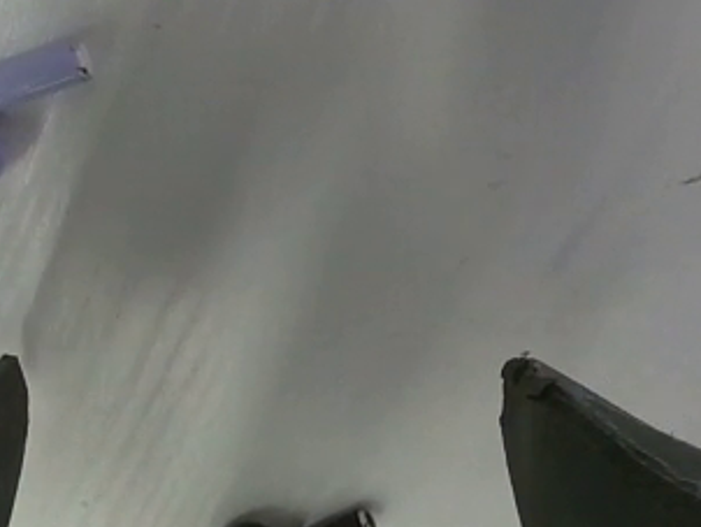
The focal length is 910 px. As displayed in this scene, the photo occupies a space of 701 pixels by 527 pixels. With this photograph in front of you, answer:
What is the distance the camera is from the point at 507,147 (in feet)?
0.48

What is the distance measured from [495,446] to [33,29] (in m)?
0.11

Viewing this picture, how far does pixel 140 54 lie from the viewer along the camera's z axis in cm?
13.2

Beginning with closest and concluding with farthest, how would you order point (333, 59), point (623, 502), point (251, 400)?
1. point (623, 502)
2. point (333, 59)
3. point (251, 400)

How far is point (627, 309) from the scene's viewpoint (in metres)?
0.16

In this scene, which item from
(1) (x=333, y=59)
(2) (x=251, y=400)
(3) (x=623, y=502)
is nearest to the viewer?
(3) (x=623, y=502)

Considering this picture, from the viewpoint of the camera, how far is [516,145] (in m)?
0.15

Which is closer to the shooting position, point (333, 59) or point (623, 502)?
point (623, 502)

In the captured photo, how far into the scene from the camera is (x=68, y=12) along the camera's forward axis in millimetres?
128

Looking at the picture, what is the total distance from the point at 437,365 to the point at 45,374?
0.227ft

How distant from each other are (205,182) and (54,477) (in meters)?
0.07

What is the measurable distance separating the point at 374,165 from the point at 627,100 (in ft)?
0.13

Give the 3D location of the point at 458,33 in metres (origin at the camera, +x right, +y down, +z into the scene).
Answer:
(0.016, -0.034, 0.137)

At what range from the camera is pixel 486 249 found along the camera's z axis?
15.4 centimetres

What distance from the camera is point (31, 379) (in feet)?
0.50

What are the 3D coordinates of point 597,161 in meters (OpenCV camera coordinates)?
(0.040, -0.016, 0.150)

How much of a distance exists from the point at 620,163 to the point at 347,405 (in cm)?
6.3

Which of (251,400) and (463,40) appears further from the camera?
(251,400)

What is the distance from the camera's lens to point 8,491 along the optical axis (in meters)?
0.13

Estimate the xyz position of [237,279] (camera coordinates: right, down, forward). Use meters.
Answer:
(-0.019, 0.003, 0.150)

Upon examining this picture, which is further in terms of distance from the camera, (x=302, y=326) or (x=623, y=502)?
(x=302, y=326)

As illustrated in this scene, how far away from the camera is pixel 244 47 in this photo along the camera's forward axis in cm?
13.4

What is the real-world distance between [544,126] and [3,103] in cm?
8.3
